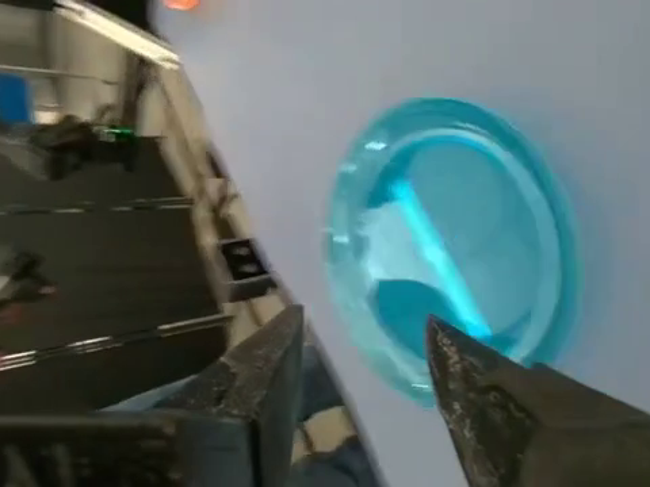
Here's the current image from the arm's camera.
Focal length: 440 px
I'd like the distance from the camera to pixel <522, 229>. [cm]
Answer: 18.7 centimetres.
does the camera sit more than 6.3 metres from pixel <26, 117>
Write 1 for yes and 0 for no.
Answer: 0
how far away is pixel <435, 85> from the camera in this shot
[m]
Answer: 0.218 metres.
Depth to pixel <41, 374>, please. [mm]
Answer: 2053 millimetres.
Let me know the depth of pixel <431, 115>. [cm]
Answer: 21.7 centimetres.
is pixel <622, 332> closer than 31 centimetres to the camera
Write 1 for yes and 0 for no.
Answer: 1
